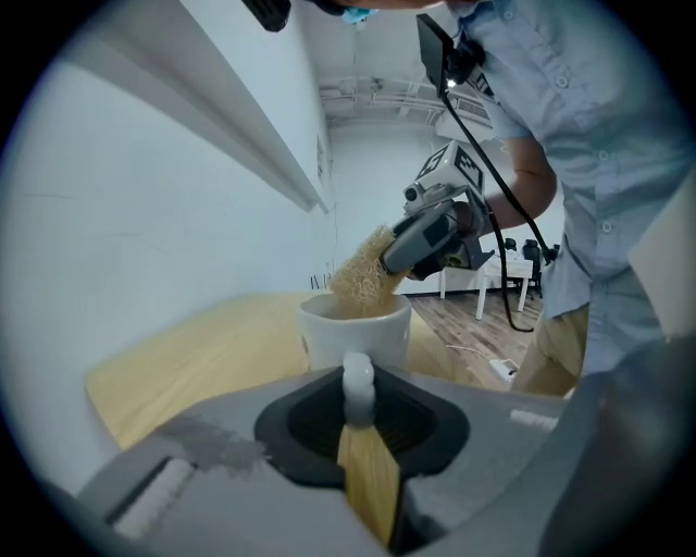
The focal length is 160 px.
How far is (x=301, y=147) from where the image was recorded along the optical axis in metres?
0.910

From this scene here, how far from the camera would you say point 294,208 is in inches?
49.93

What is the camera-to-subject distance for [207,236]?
1.423ft

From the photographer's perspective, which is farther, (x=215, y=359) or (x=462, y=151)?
(x=215, y=359)

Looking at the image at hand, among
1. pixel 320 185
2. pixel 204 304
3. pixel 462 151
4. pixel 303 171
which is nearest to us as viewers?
pixel 462 151

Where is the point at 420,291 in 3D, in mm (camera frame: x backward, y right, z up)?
(-2290, 1019, -147)

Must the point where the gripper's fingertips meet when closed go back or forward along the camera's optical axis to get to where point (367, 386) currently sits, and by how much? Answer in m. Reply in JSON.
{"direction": "back", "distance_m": 0.024}

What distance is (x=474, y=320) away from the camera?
144.4 centimetres

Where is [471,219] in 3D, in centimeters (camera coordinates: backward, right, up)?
(-14.8, 13.0, 6.7)

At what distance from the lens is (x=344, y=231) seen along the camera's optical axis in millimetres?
2320

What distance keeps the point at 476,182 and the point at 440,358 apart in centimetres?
22.2

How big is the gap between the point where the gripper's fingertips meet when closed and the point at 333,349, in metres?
0.021

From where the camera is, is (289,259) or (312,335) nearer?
(312,335)

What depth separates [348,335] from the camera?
4.29 inches

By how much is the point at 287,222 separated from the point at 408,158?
82.47 inches

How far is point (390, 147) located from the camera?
1995mm

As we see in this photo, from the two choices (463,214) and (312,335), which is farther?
(463,214)

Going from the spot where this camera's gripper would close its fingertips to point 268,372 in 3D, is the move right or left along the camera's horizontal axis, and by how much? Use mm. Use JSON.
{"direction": "left", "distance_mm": 116}

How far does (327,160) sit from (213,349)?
8.247ft

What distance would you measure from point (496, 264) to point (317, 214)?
7.158ft

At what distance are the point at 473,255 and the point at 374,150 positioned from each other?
265.7 cm

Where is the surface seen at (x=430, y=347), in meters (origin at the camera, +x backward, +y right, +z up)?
(-0.216, 0.115, -0.097)

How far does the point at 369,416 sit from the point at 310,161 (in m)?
1.537

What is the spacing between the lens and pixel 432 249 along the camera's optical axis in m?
0.146

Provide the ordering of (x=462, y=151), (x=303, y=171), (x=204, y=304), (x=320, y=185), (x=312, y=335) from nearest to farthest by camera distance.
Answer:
1. (x=312, y=335)
2. (x=462, y=151)
3. (x=204, y=304)
4. (x=303, y=171)
5. (x=320, y=185)

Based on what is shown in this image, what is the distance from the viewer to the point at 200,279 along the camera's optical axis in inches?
16.30

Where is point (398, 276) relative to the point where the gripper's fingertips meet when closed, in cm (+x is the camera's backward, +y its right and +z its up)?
(-4.6, 3.9, 5.7)
